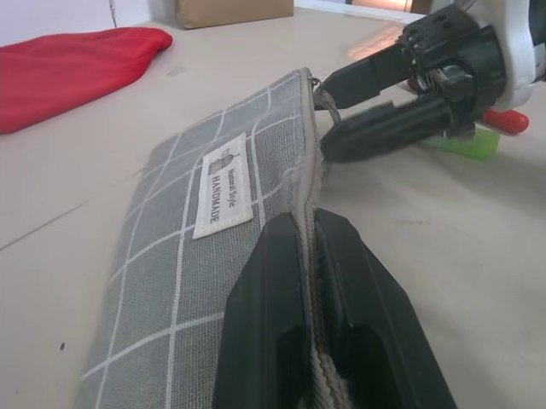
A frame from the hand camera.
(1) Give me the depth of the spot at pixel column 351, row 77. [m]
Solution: Around 0.22 metres
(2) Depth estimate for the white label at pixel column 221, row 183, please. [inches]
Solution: Around 6 inches
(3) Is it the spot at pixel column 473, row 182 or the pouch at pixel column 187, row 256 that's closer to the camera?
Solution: The pouch at pixel column 187, row 256
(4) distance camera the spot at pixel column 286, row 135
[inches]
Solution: Around 6 inches
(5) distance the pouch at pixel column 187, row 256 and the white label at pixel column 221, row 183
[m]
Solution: Around 0.04 metres
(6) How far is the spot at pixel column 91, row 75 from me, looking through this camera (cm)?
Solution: Around 38 centimetres
